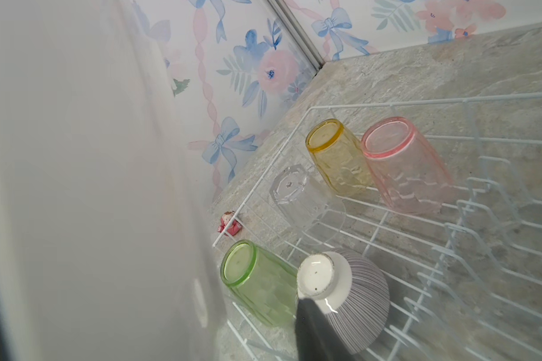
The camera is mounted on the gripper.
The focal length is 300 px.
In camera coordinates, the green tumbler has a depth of 37.0 cm.
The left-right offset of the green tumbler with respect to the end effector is 3.7 cm to the right.
